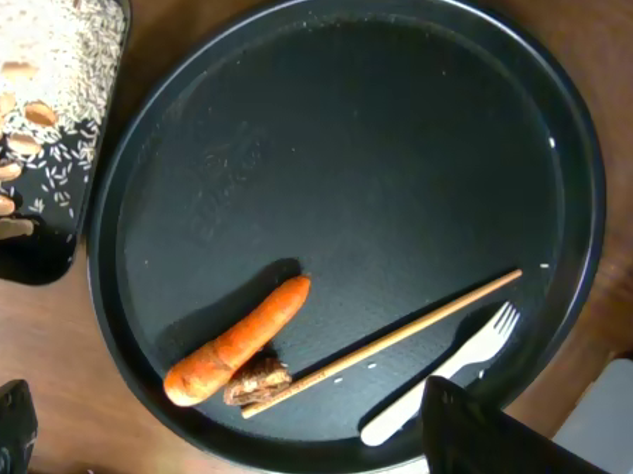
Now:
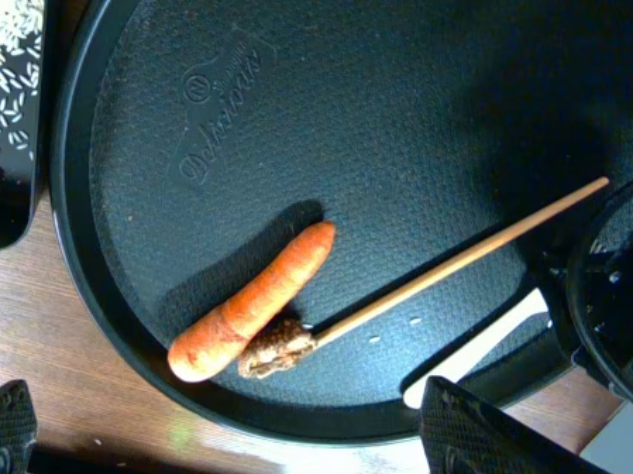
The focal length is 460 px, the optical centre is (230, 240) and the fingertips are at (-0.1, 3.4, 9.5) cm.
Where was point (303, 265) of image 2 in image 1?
[283, 309]
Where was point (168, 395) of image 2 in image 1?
[160, 422]
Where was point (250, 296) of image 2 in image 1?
[238, 332]
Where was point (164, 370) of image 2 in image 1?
[158, 397]
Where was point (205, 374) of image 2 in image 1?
[195, 399]
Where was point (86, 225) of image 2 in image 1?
[110, 265]
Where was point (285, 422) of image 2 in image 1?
[259, 454]
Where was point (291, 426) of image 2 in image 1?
[263, 458]
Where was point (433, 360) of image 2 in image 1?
[386, 401]
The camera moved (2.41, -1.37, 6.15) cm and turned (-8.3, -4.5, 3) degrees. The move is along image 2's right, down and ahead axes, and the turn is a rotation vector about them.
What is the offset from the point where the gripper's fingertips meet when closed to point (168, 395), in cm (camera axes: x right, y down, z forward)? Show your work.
In image 1: (160, 422)
Lens distortion: small
Corrected for the turn = (160, 422) rotated by (8.3, 4.5, -3) degrees = (206, 350)
Parallax in y = 350 - 395 = -45 px
Pixels from centre = 350 - 240 = 110 px
Depth = (focal length × move down - pixels from centre × move ahead) / parallax = (460 × (-1.37) - 110 × 6.15) / (-45) = (-630.2 - 676.5) / (-45) = -1306.7 / (-45) = 29.0 cm
Right of the camera = (x - centre x) × depth / focal length = (168 - 230) × 29.0 / 460 = -3.9 cm
Down from the camera = (y - centre y) × depth / focal length = (395 - 240) × 29.0 / 460 = 9.8 cm
Offset = (right, down, depth) - fingertips = (-3.9, 9.8, 29.0) - (-0.1, 3.4, 9.5) = (-3.8, 6.4, 19.5) cm
Would the fingertips close on that exact spot? no
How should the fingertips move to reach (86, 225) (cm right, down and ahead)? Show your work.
In image 1: (110, 265)
Lens distortion: small
Corrected for the turn = (110, 265) rotated by (8.3, 4.5, -3) degrees = (147, 204)
Parallax in x = 147 - 86 = 61 px
Pixels from centre = 147 - 230 = -83 px
Depth = (focal length × move right - pixels from centre × move ahead) / parallax = (460 × 2.41 - (-83) × 6.15) / 61 = (1108.6 - (-510.45)) / 61 = 1619.05 / 61 = 26.5 cm
Right of the camera = (x - centre x) × depth / focal length = (86 - 230) × 26.5 / 460 = -8.3 cm
Down from the camera = (y - centre y) × depth / focal length = (225 - 240) × 26.5 / 460 = -0.9 cm
Offset = (right, down, depth) - fingertips = (-8.3, -0.9, 26.5) - (-0.1, 3.4, 9.5) = (-8.2, -4.3, 17.0) cm
Would the fingertips close on that exact spot? no
